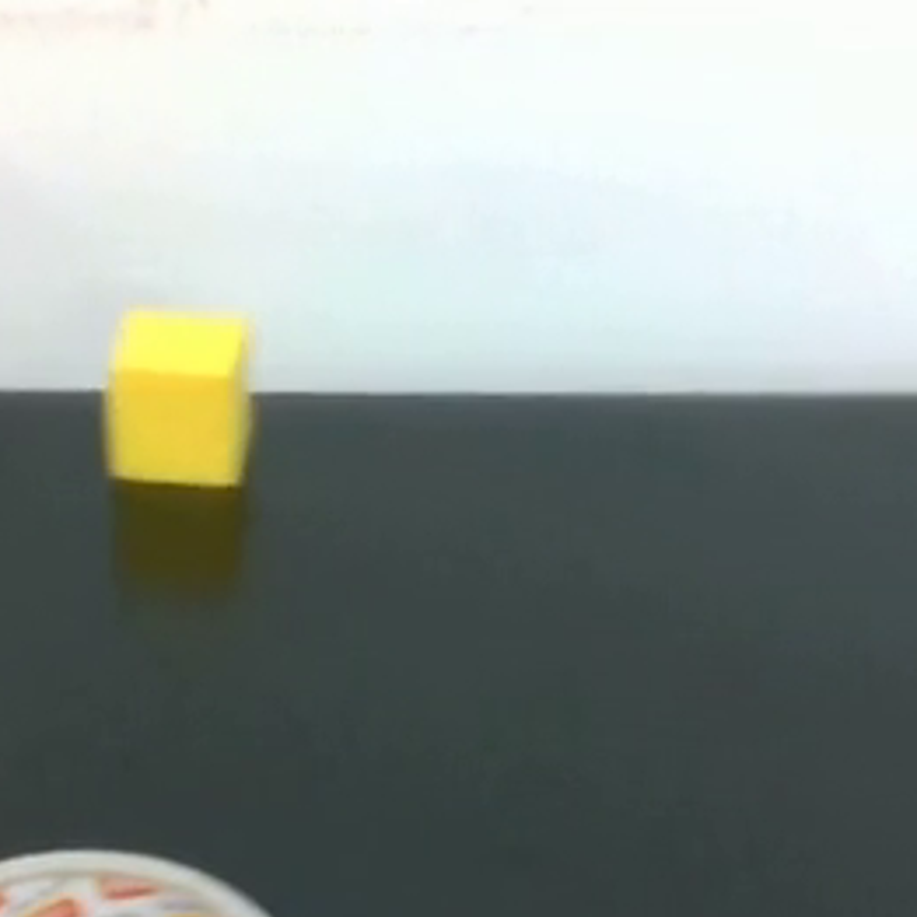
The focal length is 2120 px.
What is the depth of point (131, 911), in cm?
46.2
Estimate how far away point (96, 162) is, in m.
0.644
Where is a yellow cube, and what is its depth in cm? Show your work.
Position in the image: (180, 407)
Endpoints: (178, 316), (178, 484)
Apparent span = 484 - 316 = 168 px
Physical span ≈ 4.8 cm
Depth = focal length · physical span / apparent span = 2120 · 4.8 / 168 = 60.6 cm
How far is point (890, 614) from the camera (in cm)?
58.3
